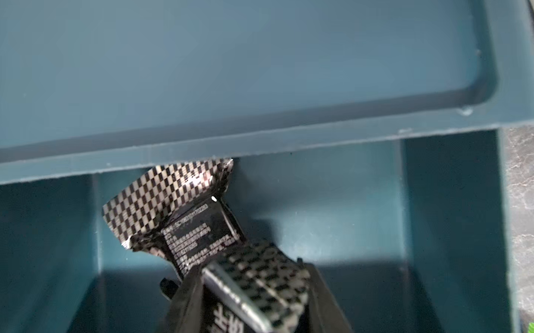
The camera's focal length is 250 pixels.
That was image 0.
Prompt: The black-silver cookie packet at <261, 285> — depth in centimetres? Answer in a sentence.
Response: That's 7.8 cm.

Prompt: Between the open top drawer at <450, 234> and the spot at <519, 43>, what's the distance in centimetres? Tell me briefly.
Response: Straight line: 7.2 cm.

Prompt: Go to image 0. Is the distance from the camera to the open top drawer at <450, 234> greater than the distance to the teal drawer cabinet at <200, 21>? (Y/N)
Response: Y

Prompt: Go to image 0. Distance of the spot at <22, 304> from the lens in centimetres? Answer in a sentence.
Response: It's roughly 10.5 cm from the lens.

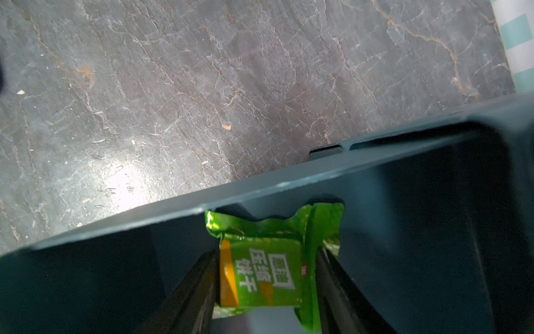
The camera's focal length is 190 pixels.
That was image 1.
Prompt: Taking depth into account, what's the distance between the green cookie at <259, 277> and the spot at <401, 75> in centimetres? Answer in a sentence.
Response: I get 24.1 cm.

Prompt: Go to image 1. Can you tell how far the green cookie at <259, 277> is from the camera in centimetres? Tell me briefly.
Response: 9.1 cm from the camera.

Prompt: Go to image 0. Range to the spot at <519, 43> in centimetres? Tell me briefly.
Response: About 7.0 cm.

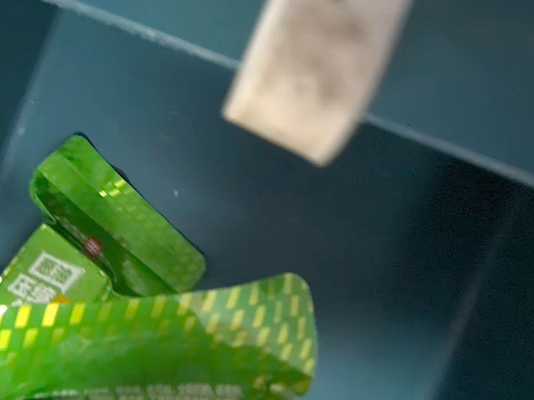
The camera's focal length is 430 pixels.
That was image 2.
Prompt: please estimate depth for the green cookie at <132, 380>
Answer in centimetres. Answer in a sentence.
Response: I'd estimate 7.3 cm.

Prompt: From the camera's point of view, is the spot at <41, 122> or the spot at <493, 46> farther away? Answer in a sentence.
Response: The spot at <41, 122> is deeper.

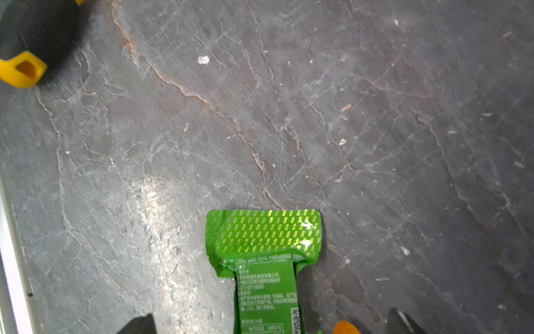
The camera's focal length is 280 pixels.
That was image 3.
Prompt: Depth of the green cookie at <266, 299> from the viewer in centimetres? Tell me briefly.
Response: About 14.0 cm from the camera.

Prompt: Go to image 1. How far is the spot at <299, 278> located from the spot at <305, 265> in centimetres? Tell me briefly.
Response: Around 0.6 cm, point to point.

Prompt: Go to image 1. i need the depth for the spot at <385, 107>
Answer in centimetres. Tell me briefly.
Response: Somewhere near 20.5 cm.

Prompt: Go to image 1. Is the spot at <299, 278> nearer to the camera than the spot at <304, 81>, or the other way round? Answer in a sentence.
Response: That's the spot at <299, 278>.

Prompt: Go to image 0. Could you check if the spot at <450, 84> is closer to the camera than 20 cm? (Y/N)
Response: Y

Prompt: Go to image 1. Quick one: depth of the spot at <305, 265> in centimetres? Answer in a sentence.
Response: I'd say 9.4 cm.

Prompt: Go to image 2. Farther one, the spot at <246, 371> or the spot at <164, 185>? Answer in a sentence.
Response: The spot at <164, 185> is the farther one.

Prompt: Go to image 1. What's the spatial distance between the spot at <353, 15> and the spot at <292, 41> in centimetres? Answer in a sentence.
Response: My estimate is 7.4 cm.

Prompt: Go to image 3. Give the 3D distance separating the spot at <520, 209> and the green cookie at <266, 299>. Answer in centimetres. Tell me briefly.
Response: Best guess: 15.8 cm.

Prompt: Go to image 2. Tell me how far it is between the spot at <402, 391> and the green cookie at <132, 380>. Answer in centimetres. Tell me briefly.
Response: 13.2 cm

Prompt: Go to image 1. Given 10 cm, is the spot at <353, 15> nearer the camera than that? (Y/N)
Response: N

